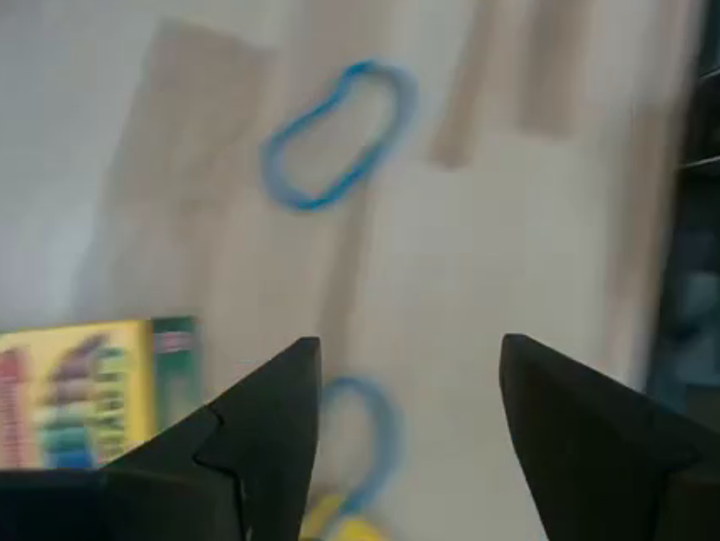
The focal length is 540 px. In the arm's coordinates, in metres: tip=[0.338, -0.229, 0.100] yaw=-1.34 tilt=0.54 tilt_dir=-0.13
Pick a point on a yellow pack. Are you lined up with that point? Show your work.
Yellow pack: at (47, 399)
Going straight down, the gripper lands at: (340, 353)
Error right in the picture ≈ -0.102 m
Error up in the picture ≈ -0.015 m
Picture right, in the arm's axes = (cos(yaw), sin(yaw)) = (cos(-1.34), sin(-1.34)) = (0.229, -0.973)
Picture up, in the arm's axes = (-sin(yaw), cos(yaw)) = (0.973, 0.229)
Move = error right × picture right + error up × picture up = -0.102 × (0.229, -0.973) + (-0.015) × (0.973, 0.229) = (-0.038, 0.096) m
New position = tip + move = (0.338, -0.229) + (-0.038, 0.096) = (0.300, -0.133) m
Distance to move = √((-0.038)² + 0.096²) = 0.103 m
Lined up (within 0.02 m)? 0.103 ≥ 0.02, so no
